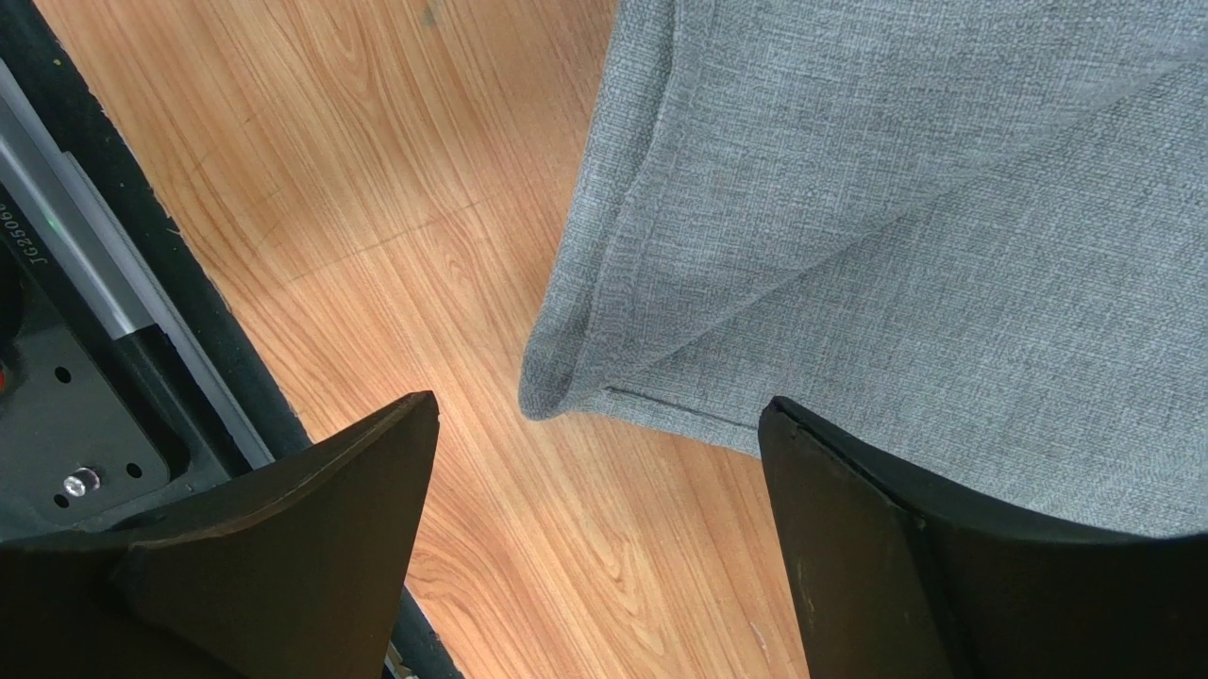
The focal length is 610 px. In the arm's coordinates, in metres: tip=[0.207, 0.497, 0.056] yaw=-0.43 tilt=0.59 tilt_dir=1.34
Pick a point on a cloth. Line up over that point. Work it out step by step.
Cloth: at (887, 237)
Going straight down, the gripper lands at: (609, 364)
Gap right in the image ~ 0.074 m
Gap up in the image ~ 0.037 m
Image right, in the arm's axes = (cos(yaw), sin(yaw)) = (cos(-0.43), sin(-0.43)) = (0.909, -0.417)
Image up, in the arm's axes = (-sin(yaw), cos(yaw)) = (0.417, 0.909)
Move = gap right * image right + gap up * image up = 0.074 * (0.909, -0.417) + 0.037 * (0.417, 0.909) = (0.083, 0.003) m
Target = tip + move = (0.207, 0.497) + (0.083, 0.003) = (0.290, 0.500) m
Distance to move = sqrt(0.083**2 + 0.003**2) = 0.083 m
Lined up to begin with (within 0.02 m)? 0.083 >= 0.02, so no
